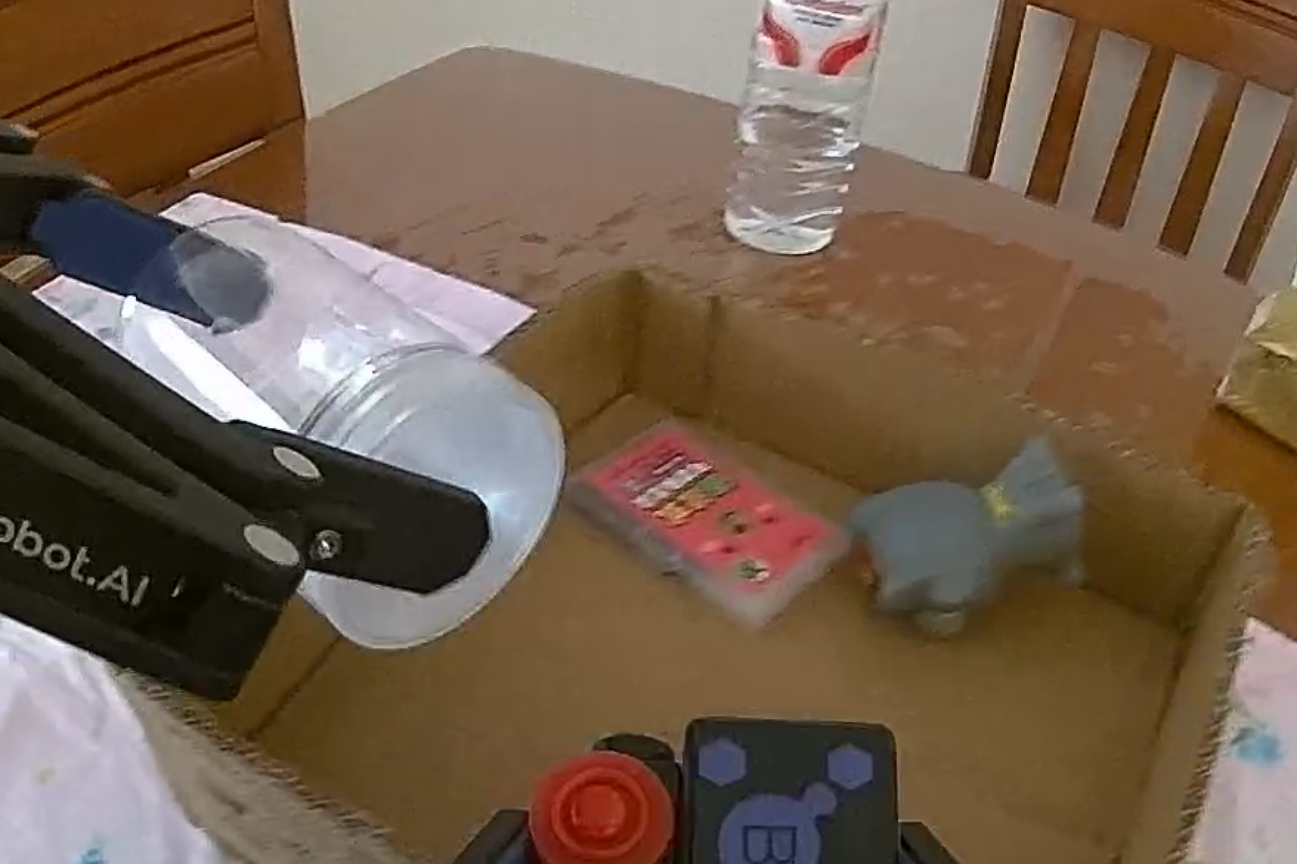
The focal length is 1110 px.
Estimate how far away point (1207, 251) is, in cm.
112.1
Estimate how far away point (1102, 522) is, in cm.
36.8
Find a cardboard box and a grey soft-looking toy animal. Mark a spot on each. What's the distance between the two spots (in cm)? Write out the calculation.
Cardboard box: pixel (1058, 736), depth: about 33.9 cm
Grey soft-looking toy animal: pixel (943, 542), depth: about 34.2 cm
Offset in the image plane: about 7.2 cm
Depth offset = 34.2 - 33.9 = 0.3 cm
Straight-line distance = sqrt(offset in the image plane^2 + depth offset^2) = sqrt(7.2^2 + 0.3^2) = 7.2 cm
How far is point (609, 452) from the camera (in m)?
0.390
